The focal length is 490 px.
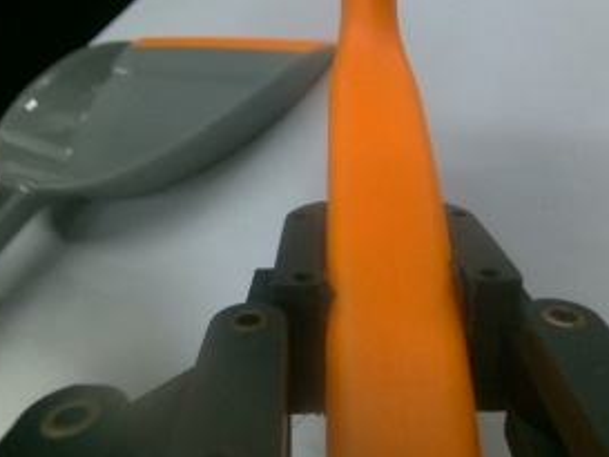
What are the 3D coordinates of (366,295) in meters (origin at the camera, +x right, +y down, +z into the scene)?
(0.010, 0.010, 0.076)

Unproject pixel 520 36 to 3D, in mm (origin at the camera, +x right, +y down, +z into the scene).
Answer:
(98, -87, 211)

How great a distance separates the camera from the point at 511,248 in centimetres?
15.5

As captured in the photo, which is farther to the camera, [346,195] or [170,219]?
[170,219]

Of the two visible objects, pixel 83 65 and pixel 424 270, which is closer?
pixel 424 270

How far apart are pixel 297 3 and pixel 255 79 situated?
3.10 inches

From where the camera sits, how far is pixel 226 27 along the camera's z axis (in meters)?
0.33

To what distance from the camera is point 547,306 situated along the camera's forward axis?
0.07 m

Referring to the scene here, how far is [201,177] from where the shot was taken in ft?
0.78

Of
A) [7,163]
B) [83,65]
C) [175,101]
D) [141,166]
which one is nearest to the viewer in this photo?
[141,166]

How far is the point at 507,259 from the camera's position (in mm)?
78

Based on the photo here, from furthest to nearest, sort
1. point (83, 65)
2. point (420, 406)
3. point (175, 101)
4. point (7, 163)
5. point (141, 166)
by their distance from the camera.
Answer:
1. point (83, 65)
2. point (175, 101)
3. point (7, 163)
4. point (141, 166)
5. point (420, 406)

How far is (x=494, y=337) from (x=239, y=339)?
0.127 feet

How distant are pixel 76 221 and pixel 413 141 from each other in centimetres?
21.5

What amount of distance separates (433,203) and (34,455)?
6.6 cm

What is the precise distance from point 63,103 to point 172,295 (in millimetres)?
181

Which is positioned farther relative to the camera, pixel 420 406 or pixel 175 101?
pixel 175 101

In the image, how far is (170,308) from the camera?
196mm

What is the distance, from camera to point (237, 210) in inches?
8.45

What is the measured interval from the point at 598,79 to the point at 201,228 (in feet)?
0.57

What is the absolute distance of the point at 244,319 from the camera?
73 mm

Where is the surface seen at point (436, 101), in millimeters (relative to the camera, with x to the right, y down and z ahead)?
(58, -56, 208)

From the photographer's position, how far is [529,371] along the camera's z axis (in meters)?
0.06
